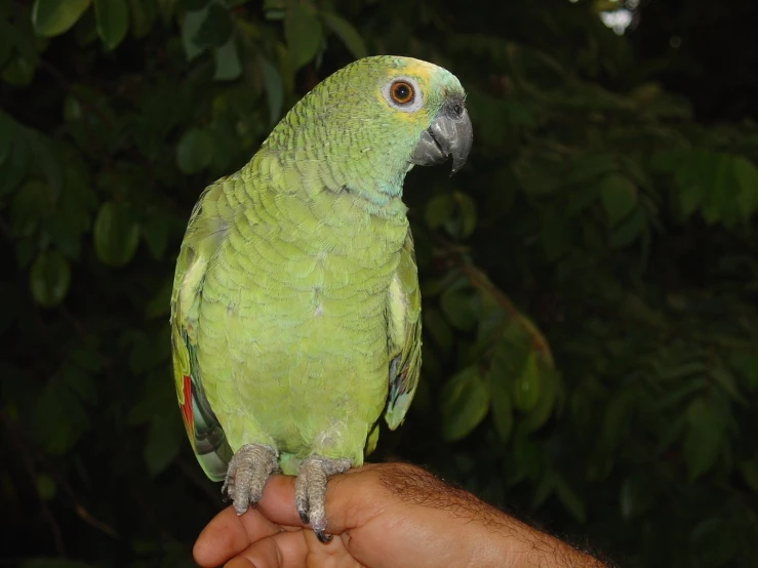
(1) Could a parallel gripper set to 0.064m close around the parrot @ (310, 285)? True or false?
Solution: false
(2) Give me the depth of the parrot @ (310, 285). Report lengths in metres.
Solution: 0.483m
